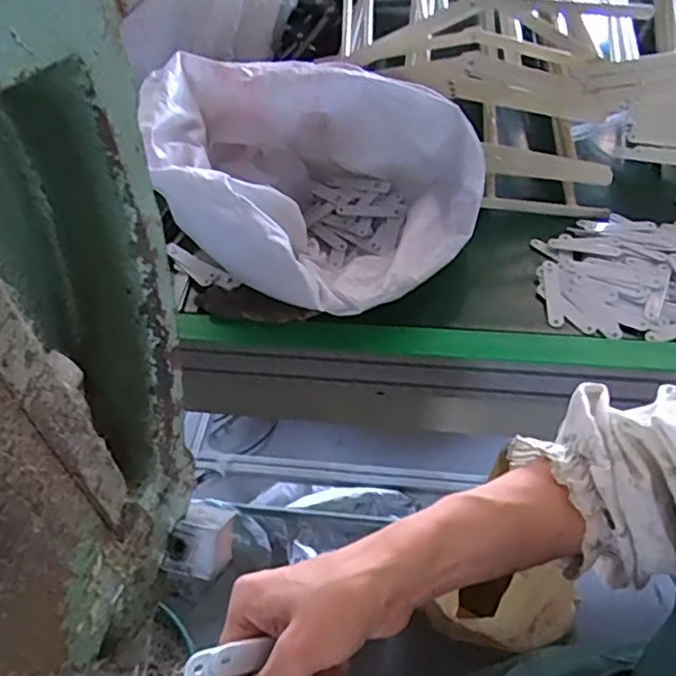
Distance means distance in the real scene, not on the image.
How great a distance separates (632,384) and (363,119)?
446mm

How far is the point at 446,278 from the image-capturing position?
0.887 meters

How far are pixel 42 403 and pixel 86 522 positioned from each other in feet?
0.136

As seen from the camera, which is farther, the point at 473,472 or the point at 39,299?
the point at 473,472

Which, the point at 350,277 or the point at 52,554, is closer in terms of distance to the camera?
the point at 52,554

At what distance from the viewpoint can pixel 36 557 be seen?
144 millimetres

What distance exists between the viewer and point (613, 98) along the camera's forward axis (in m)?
0.852

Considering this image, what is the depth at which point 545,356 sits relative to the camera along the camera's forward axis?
0.716 m

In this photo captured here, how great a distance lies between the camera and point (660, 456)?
0.339 meters

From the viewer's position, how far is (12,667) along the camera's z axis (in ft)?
0.458

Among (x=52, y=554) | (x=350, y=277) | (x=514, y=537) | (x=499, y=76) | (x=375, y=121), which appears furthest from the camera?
(x=499, y=76)

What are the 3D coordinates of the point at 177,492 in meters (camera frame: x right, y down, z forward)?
(-0.058, 0.055, 0.227)

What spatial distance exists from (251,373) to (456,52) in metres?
0.523

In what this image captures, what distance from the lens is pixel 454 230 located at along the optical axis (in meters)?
0.785

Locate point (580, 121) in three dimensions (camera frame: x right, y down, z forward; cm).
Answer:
(34.9, -31.2, 91.1)

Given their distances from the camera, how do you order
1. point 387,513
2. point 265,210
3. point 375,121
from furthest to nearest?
point 387,513, point 375,121, point 265,210

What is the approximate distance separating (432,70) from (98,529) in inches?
34.10

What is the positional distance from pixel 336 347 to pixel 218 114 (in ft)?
1.058

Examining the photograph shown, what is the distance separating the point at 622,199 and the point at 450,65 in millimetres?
314

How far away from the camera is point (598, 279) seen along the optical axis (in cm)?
78.0

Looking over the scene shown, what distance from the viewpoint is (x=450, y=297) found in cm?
88.4

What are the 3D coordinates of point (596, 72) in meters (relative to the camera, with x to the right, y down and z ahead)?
(0.335, -0.344, 0.820)

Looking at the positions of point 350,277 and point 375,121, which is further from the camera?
point 375,121
